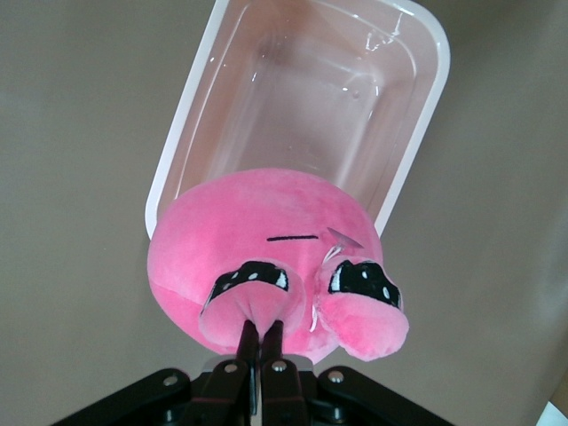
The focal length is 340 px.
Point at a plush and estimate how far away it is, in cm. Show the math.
Pixel: (263, 246)
Edges: (148, 265), (382, 265)
Size in the image = 382 − 148 = 234 px
Actual size ≈ 14.9 cm
Distance from the camera = focal length × actual size / size in the image = 340 × 14.9 / 234 = 21.6 cm
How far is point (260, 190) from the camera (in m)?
0.23
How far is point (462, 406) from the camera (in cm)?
55.2
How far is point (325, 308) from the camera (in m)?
0.17
